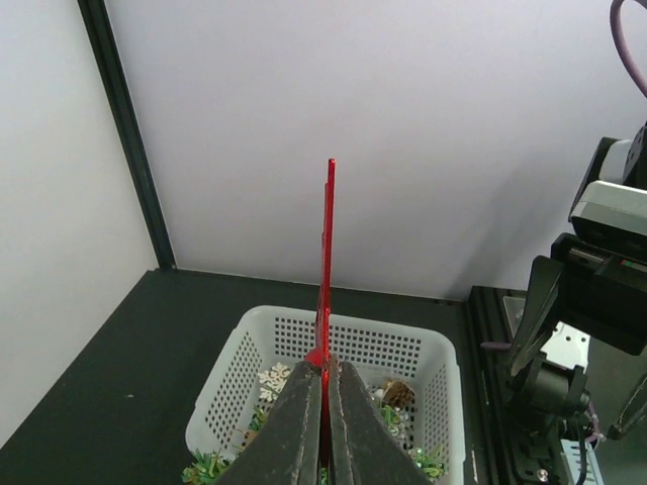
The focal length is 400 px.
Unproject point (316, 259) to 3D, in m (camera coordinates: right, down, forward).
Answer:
(-0.019, 0.032, 0.913)

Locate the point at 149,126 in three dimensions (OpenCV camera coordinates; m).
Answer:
(-0.351, -0.236, 0.787)

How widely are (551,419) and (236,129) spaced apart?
0.715 metres

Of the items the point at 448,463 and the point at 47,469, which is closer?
the point at 448,463

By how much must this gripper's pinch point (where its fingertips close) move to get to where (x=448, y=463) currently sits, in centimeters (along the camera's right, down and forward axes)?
(15.2, 23.7, 39.1)

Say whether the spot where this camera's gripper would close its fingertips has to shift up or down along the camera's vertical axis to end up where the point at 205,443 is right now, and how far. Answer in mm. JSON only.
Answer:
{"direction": "down", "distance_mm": 229}

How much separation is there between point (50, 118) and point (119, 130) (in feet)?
0.529

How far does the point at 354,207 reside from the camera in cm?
81.7

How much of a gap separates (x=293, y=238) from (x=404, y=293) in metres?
0.288

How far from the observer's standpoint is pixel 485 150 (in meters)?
0.704

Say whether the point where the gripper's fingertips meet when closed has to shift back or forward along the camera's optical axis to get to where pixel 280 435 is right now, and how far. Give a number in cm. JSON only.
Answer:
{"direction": "back", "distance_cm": 3.6}

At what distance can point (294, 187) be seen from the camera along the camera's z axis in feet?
2.669

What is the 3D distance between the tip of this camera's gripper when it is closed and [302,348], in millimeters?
617

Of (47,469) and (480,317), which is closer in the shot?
(47,469)

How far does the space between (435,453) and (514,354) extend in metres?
0.333

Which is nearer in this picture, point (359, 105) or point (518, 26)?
point (518, 26)

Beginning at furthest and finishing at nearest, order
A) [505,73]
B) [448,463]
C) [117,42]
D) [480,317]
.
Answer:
[480,317] > [117,42] > [505,73] > [448,463]

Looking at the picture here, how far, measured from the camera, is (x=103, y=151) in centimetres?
73.9

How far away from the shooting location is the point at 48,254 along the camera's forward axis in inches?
25.00

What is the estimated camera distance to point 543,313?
25.5 cm

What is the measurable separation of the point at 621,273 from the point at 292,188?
0.640 m

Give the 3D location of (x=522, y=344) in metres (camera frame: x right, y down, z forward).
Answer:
(0.125, 0.063, 0.250)

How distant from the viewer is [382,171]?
760 mm

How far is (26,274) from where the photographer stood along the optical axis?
60.1 centimetres

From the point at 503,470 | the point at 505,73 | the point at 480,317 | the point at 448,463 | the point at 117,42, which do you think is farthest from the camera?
the point at 480,317

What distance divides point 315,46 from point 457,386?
0.571 metres

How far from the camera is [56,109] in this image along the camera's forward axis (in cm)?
62.0
